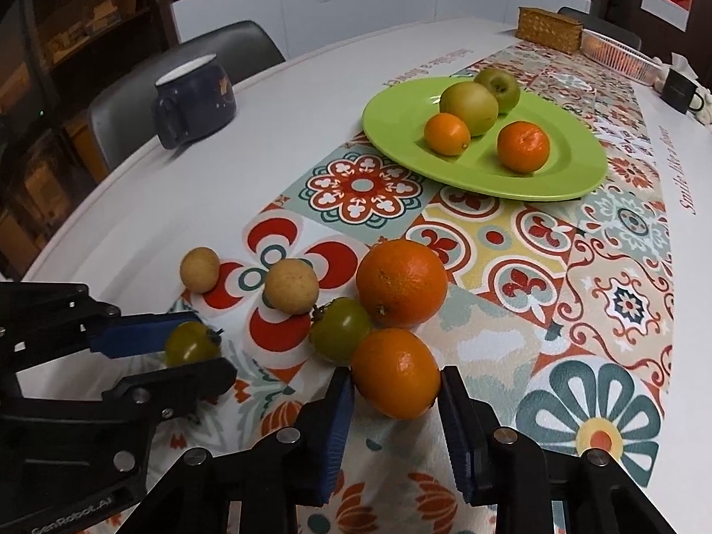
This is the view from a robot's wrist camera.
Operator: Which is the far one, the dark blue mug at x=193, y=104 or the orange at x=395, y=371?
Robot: The dark blue mug.
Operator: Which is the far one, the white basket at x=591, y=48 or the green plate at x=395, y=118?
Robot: The white basket.
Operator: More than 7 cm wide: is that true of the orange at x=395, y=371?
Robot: Nope.
